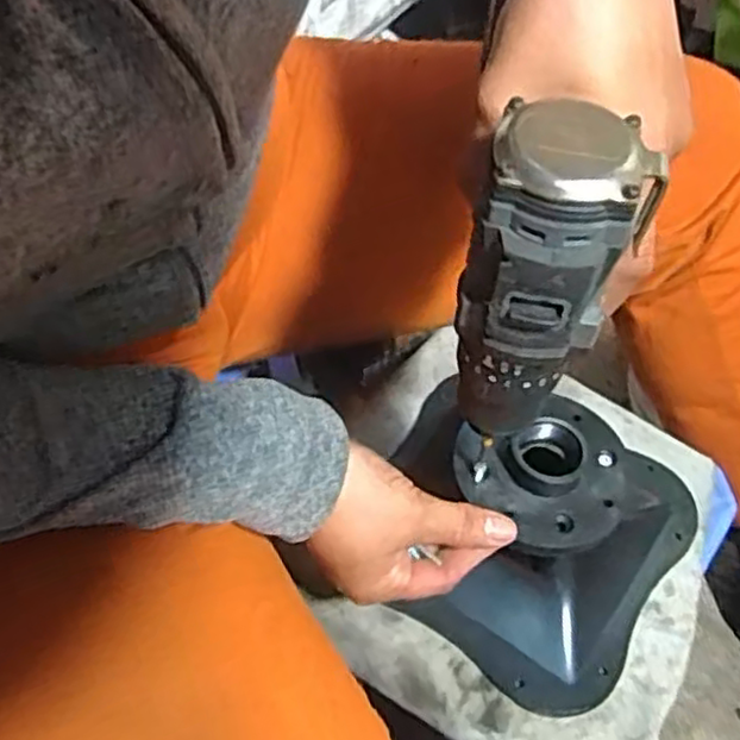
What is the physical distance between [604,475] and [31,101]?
335mm

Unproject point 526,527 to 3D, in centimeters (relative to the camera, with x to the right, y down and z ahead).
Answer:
(8.1, 8.3, 40.7)

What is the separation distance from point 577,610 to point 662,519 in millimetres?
87

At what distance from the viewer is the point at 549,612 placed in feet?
1.453

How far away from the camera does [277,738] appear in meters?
0.292

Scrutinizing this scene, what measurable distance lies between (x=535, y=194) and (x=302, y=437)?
0.152m

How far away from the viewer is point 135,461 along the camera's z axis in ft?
1.068

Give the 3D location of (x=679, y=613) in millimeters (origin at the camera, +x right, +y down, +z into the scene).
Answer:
(182, 145, 461)

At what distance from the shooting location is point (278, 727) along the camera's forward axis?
0.967ft

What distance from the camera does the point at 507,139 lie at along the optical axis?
26.4cm

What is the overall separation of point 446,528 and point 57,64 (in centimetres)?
27.0

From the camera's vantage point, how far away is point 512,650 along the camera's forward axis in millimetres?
435

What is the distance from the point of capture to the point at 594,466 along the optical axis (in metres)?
0.429

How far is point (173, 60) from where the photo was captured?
0.199m

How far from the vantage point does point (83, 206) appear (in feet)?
0.716

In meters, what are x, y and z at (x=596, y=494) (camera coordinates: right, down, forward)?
(0.121, 0.069, 0.425)
